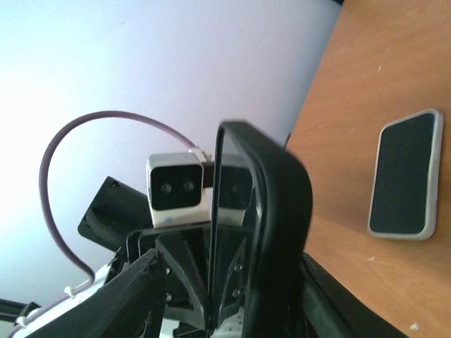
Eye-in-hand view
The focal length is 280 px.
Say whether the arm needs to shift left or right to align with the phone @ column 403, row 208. My answer: right.
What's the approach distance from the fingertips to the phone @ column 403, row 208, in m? About 0.178 m.
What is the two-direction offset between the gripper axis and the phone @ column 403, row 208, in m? The gripper should go 0.192 m right and 0.105 m down.
